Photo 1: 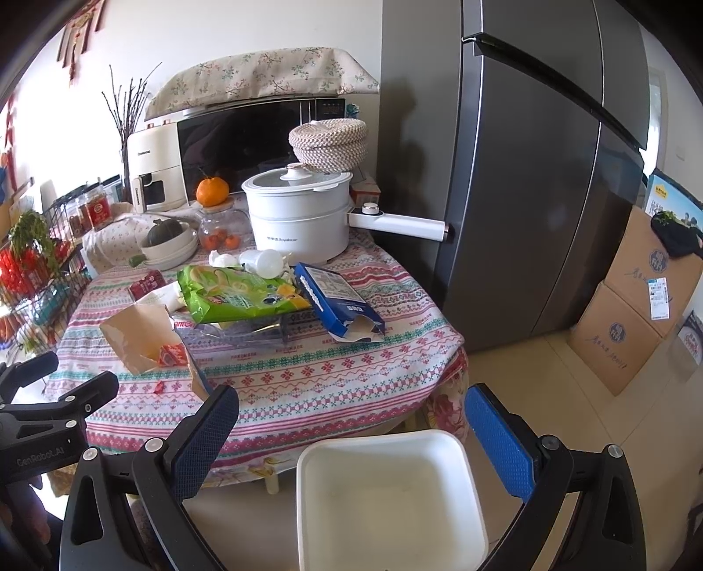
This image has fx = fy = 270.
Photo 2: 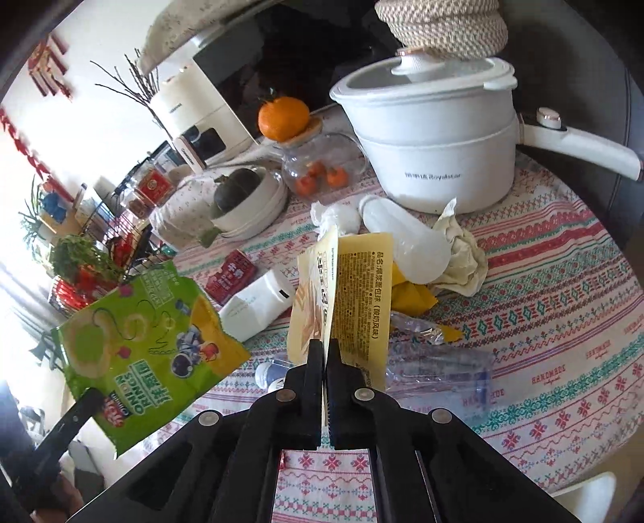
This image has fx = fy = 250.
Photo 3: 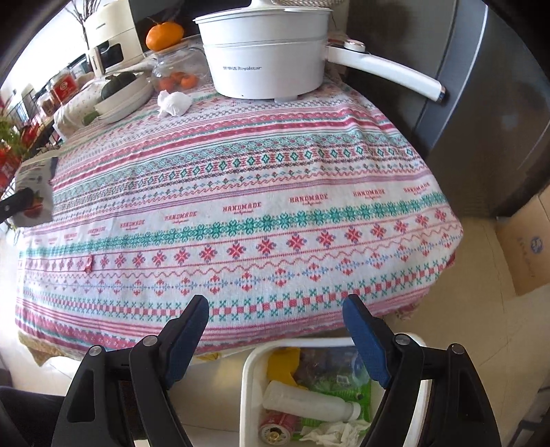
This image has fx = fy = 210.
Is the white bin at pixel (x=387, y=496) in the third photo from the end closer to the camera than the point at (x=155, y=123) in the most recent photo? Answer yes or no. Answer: No
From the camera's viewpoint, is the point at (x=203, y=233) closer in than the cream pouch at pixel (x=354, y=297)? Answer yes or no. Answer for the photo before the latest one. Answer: No
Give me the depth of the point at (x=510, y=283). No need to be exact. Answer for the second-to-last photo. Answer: Around 21 cm
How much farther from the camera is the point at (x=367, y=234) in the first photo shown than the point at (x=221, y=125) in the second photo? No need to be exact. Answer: 28 cm
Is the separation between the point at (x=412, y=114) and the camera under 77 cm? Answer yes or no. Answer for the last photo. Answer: Yes
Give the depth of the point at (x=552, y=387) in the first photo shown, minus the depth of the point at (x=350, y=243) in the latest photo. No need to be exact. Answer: 47 cm
